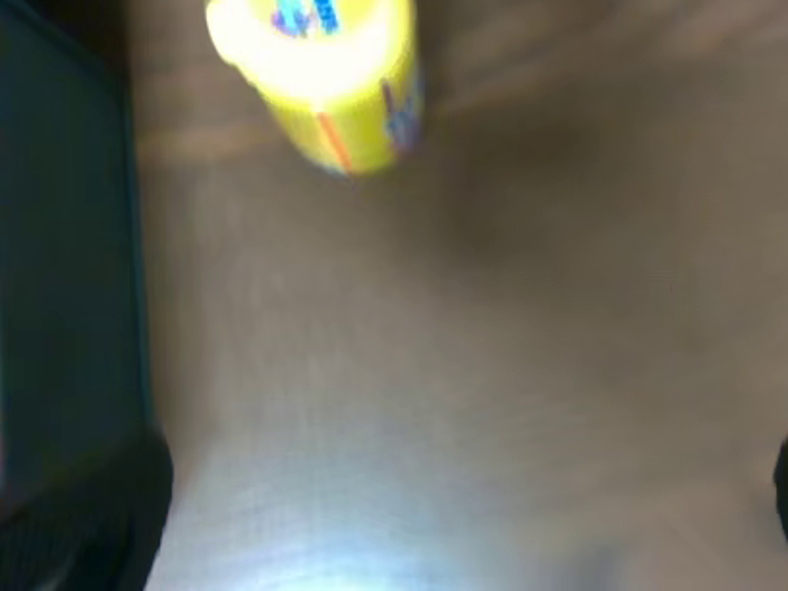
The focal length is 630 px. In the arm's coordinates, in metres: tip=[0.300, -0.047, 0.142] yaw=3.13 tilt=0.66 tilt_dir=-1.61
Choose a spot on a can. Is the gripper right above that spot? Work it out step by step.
Can: at (309, 10)
Where the gripper would land: (461, 418)
Offset right in the picture ≈ -0.044 m
Offset up in the picture ≈ 0.112 m
Picture right, in the arm's axes = (cos(yaw), sin(yaw)) = (cos(3.13), sin(3.13)) = (-1.000, 0.012)
Picture up, in the arm's axes = (-sin(yaw), cos(yaw)) = (-0.012, -1.000)
Move = offset right * picture right + offset up * picture up = -0.044 * (-1.000, 0.012) + 0.112 * (-0.012, -1.000) = (0.043, -0.113) m
New position = tip + move = (0.300, -0.047) + (0.043, -0.113) = (0.343, -0.160) m
Distance to move = sqrt(0.043^2 + (-0.113)^2) = 0.121 m
Lined up (within 0.02 m)? 0.121 >= 0.02, so no
